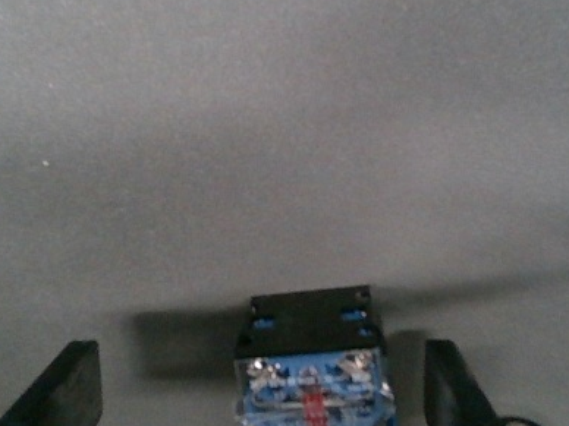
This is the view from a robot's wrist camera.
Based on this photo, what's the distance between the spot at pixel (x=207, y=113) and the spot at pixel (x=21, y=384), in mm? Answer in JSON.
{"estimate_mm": 101}
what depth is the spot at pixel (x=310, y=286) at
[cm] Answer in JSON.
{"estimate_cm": 15.6}
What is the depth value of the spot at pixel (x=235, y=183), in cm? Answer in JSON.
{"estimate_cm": 14.6}
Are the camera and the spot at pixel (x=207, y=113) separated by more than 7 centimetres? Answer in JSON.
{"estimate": true}
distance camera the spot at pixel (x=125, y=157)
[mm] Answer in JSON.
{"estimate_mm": 145}
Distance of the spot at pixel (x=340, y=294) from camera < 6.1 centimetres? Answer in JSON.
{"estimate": false}
